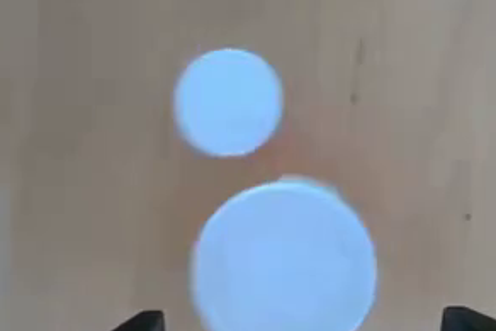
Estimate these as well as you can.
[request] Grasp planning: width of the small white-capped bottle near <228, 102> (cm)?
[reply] 2.7
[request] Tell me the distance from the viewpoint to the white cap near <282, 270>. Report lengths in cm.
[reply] 13.7
